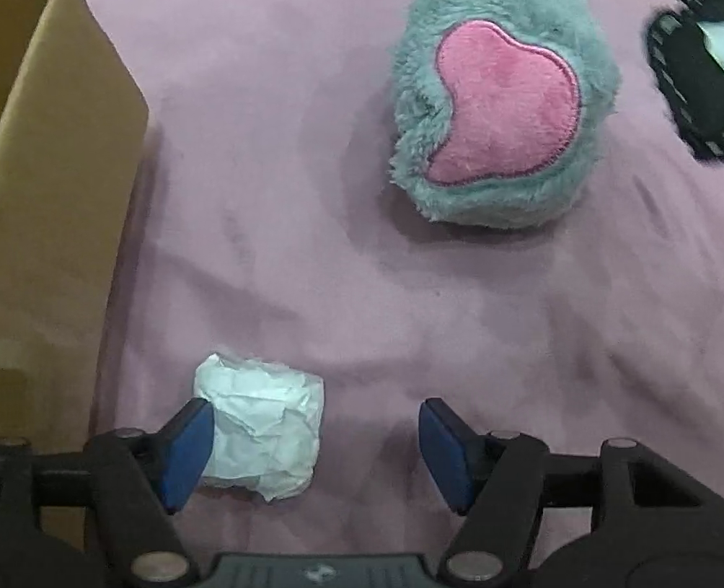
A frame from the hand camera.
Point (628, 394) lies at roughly 0.174 meters from the camera.
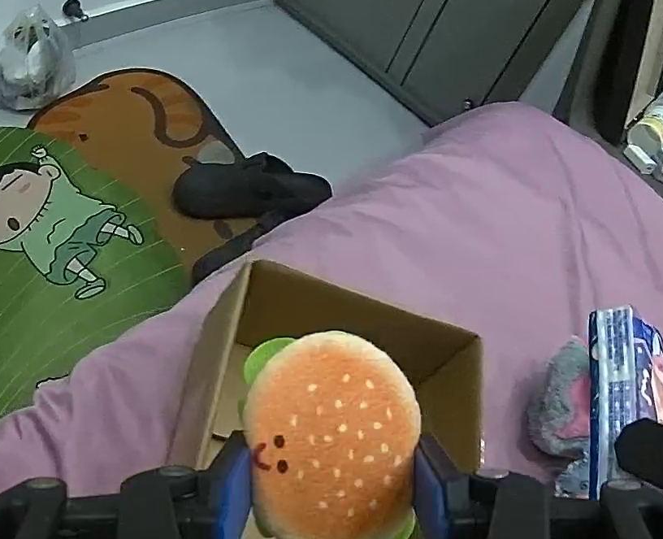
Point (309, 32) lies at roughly 1.549 meters from the camera.
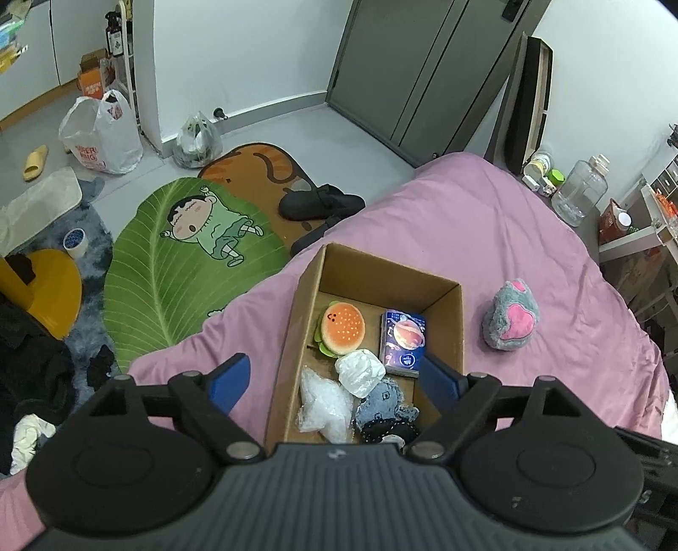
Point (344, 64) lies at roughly 1.261 meters from the camera.
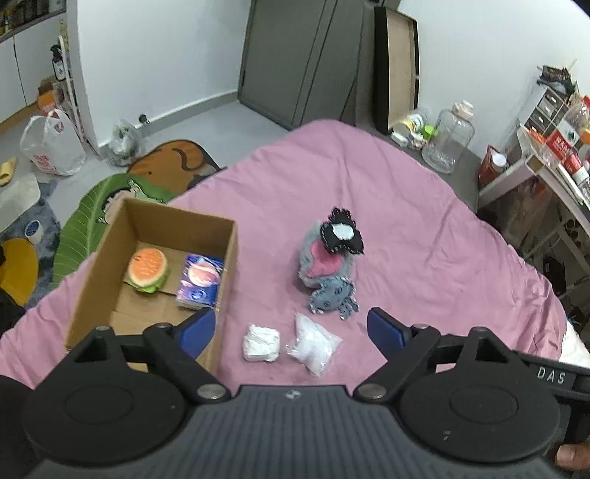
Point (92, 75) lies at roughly 0.707 meters from the camera.
